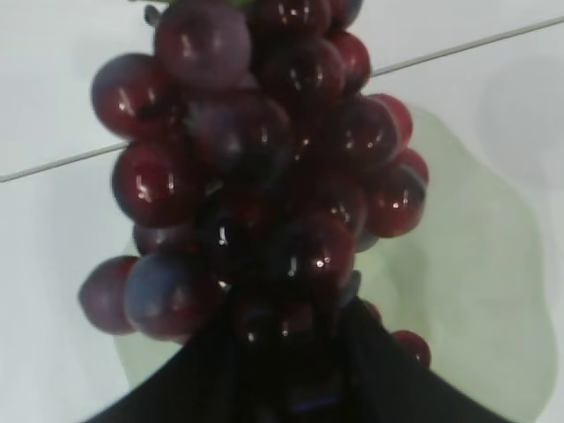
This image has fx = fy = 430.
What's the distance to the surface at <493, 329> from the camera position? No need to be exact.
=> I'd estimate 0.25 meters.
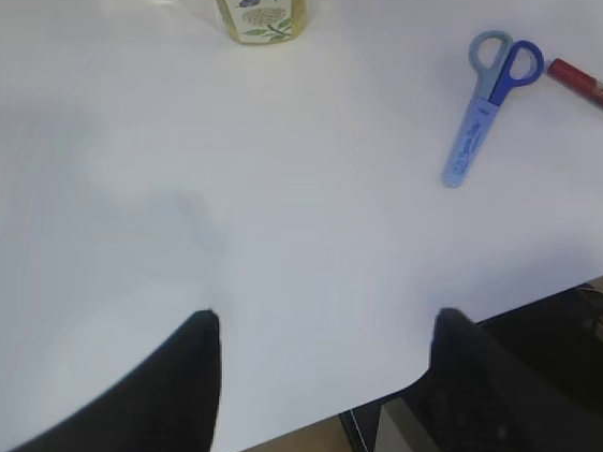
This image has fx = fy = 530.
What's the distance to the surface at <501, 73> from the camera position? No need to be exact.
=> I'd estimate 0.38 meters.
